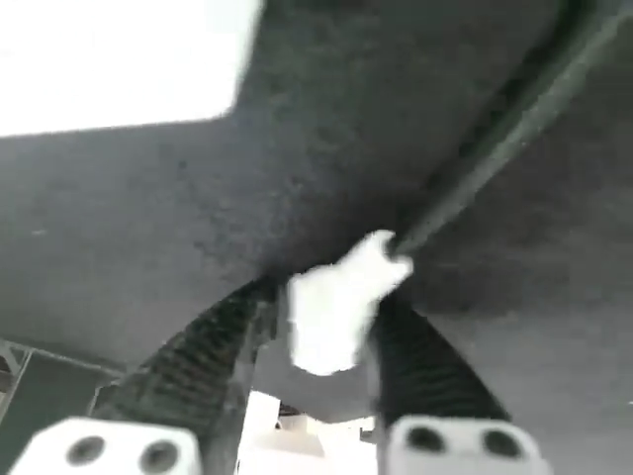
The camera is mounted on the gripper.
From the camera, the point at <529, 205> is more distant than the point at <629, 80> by 2.4 centimeters.
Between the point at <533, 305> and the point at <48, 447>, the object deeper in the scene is the point at <533, 305>.
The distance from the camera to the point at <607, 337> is 13.4 centimeters.
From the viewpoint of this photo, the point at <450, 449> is 7.4 centimeters away.
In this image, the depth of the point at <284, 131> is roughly 7.6 centimeters.
